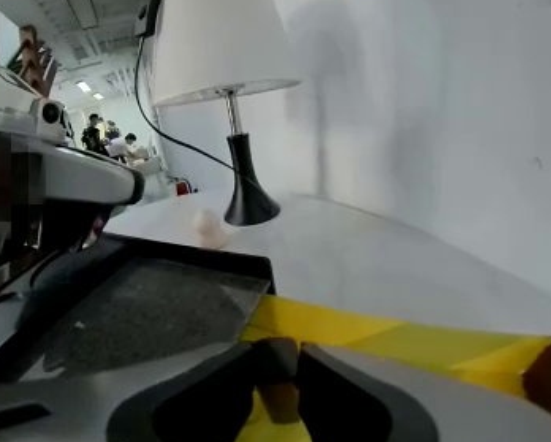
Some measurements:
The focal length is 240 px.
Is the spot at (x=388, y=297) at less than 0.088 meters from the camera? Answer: No
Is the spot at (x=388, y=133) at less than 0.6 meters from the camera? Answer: Yes
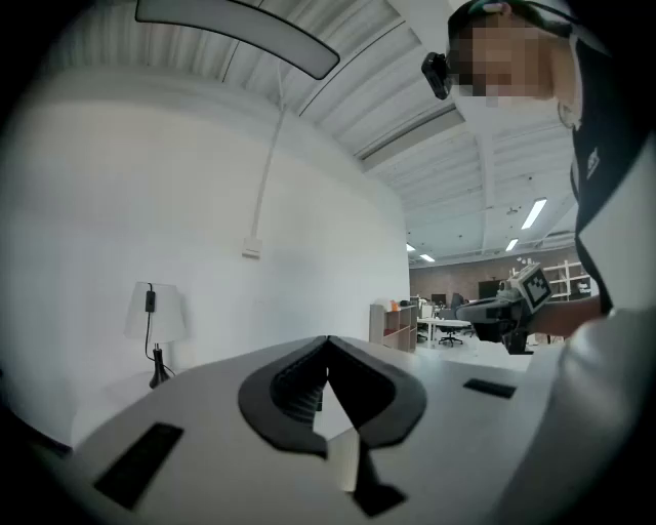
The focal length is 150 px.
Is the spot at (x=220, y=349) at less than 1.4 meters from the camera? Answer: Yes
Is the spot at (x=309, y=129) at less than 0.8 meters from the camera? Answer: No
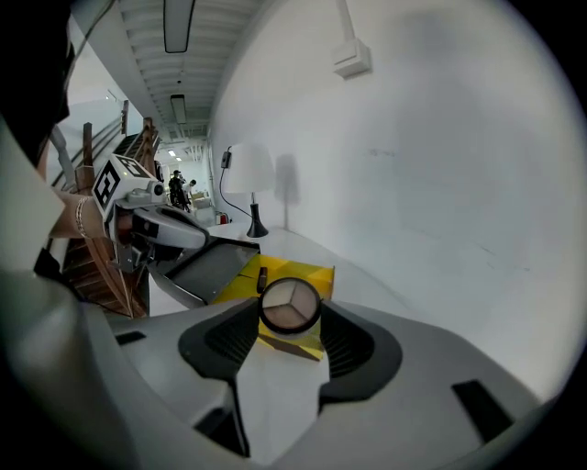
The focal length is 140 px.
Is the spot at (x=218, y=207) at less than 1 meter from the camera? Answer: No
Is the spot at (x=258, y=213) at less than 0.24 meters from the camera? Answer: No
